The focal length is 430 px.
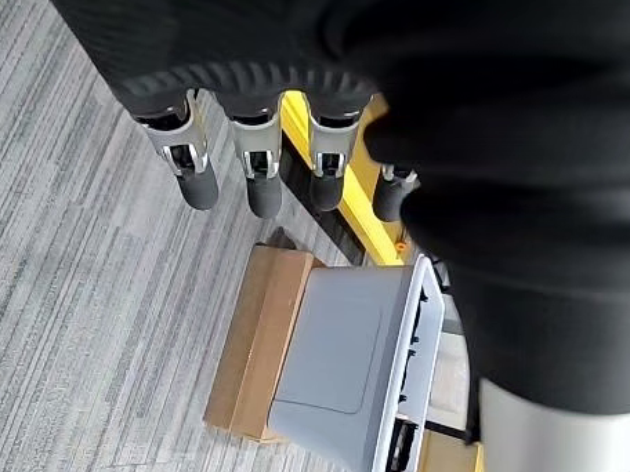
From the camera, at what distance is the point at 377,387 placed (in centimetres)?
67.8

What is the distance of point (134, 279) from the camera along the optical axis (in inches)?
24.09

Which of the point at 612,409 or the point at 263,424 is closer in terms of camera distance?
the point at 612,409

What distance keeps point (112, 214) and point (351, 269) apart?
0.407 metres

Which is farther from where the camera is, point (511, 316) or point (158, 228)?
point (158, 228)

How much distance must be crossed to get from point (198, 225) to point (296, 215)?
0.275 m

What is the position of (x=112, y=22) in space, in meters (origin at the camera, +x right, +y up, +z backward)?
(-0.037, 0.038, -0.082)

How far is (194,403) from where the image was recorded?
2.374 feet

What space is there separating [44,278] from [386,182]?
0.497m

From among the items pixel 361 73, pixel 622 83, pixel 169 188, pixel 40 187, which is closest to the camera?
pixel 622 83

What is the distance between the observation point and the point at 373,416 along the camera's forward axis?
2.158 feet

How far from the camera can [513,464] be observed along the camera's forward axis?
6.8 cm

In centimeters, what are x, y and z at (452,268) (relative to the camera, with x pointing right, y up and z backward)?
(2.1, -0.5, -6.9)

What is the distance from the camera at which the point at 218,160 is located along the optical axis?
0.749 meters

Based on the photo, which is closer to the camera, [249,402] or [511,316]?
[511,316]

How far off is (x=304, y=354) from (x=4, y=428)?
44.5cm

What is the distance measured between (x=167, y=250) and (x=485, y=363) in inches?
25.39

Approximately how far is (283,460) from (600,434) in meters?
1.051

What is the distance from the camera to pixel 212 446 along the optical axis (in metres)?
0.767

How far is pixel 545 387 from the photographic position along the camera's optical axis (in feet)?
0.207

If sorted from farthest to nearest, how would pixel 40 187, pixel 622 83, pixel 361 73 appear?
1. pixel 40 187
2. pixel 361 73
3. pixel 622 83

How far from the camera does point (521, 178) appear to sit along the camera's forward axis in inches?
2.29

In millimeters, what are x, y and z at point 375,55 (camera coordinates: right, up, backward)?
(8, 25, -67)
